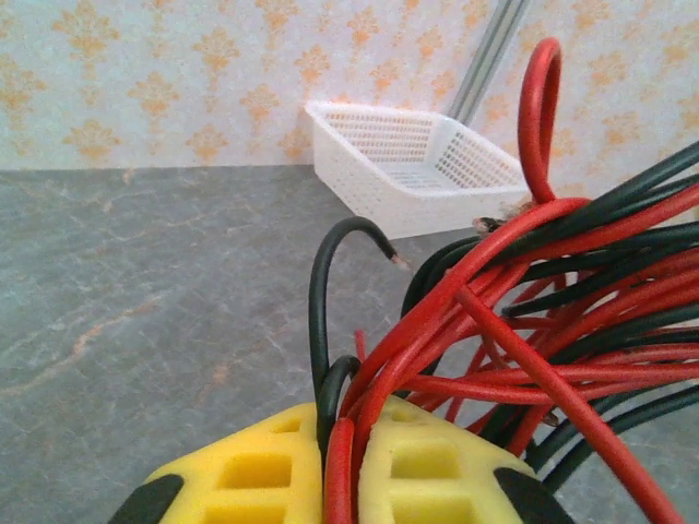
**Question:** what depth is the spot at pixel (447, 109) at
**Answer:** Around 32.9 in

**Question:** The spot at pixel (182, 433) vs the spot at pixel (165, 150): is the first one farther from the camera? True or false?
**Answer:** False

**Question:** depth of the spot at pixel (449, 58)
**Answer:** Around 29.6 in

**Question:** How do the spot at pixel (599, 38) and the spot at pixel (244, 321) compare, which is closer to the camera?
**Answer:** The spot at pixel (244, 321)

**Question:** Distance of the spot at pixel (438, 245) from the lens?
**Answer:** Around 25.4 in

**Question:** What's the straight distance from the spot at pixel (165, 150) over to the spot at pixel (449, 58)?
**Answer:** Around 20.0 in

